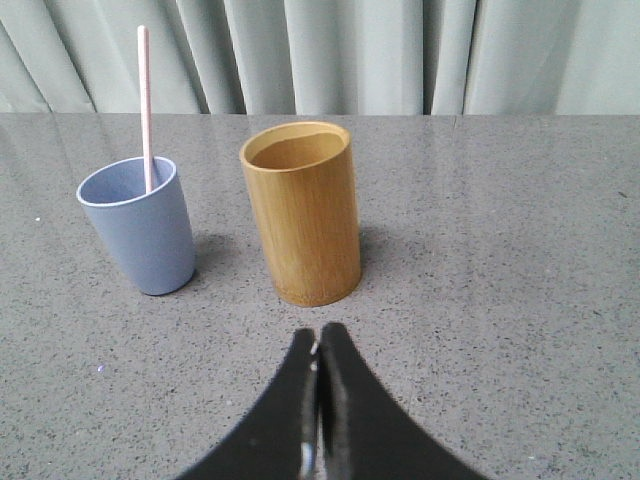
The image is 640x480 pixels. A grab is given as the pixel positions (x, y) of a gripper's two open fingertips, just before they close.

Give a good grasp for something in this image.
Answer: [[241, 188], [358, 170]]

